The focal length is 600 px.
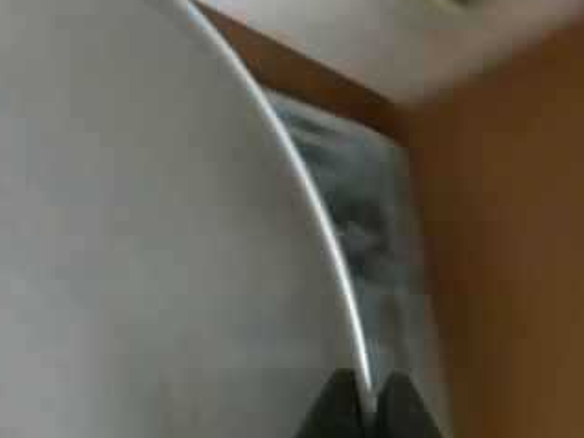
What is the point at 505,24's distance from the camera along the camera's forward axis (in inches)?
27.54

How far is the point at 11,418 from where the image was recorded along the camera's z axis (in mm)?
169

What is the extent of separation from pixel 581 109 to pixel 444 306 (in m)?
0.27

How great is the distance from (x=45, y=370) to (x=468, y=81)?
69.6 cm

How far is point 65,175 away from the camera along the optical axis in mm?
163

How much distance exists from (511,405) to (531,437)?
3.5 centimetres

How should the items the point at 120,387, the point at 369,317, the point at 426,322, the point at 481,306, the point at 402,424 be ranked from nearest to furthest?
the point at 402,424 → the point at 120,387 → the point at 369,317 → the point at 426,322 → the point at 481,306

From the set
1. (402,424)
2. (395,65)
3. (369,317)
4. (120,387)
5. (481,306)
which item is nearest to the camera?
(402,424)

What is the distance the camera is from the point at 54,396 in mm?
166

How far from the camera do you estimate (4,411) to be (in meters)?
0.17

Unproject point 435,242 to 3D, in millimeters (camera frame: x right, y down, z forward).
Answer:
(179, 28, 728)

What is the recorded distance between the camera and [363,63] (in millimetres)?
772

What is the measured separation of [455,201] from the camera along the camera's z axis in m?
0.72

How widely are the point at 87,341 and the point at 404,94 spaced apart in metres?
0.74

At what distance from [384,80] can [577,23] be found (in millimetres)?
260

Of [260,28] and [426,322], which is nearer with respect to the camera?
[426,322]

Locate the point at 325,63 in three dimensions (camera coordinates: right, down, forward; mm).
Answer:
(45, -204, 772)

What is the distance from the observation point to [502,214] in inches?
26.42

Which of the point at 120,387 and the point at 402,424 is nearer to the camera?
the point at 402,424

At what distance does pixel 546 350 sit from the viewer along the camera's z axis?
593 mm

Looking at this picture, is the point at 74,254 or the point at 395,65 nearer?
the point at 74,254

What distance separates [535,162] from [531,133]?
0.127 ft

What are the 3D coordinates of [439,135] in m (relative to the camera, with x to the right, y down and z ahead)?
(0.196, -0.111, 0.770)
